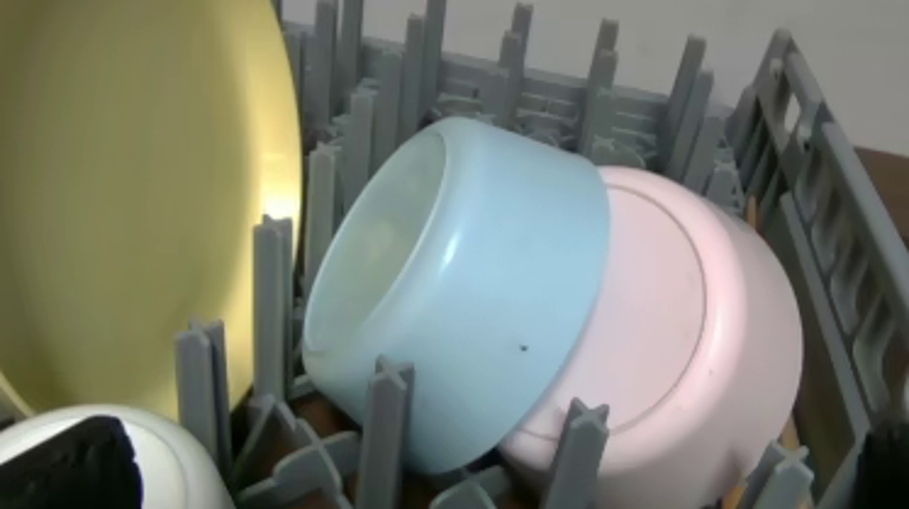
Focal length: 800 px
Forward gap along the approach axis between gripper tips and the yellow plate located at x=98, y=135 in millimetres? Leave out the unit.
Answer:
155
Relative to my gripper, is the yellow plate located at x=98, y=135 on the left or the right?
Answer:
left
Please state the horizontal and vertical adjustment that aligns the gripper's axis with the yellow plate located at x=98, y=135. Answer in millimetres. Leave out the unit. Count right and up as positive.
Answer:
[-120, -21]
